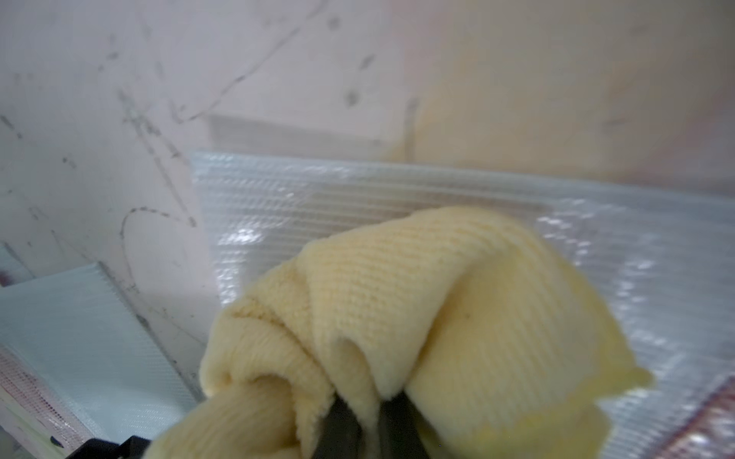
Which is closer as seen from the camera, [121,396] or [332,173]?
[332,173]

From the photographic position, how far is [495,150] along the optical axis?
6.8 centimetres

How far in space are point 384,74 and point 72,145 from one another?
0.136 meters

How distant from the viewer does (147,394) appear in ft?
0.596

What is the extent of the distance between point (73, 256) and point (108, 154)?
0.254ft

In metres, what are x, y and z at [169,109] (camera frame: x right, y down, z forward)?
(-0.068, -0.038, 0.090)

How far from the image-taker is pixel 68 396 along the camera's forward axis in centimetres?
22.8

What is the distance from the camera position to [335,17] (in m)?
0.066

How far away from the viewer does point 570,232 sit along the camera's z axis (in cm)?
7.0

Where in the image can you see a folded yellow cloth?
[438,298]

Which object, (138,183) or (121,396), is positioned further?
(121,396)

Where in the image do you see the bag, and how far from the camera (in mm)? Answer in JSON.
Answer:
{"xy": [397, 199], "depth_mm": 80}

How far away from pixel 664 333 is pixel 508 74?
0.271 feet

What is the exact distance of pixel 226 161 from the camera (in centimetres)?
9.1

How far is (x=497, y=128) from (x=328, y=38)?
5.0cm

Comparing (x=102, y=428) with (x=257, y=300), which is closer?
(x=257, y=300)

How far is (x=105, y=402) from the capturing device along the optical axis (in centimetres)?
20.8

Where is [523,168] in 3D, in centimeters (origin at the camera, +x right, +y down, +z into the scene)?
(4.2, -1.4, 6.8)

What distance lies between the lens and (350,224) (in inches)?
3.45
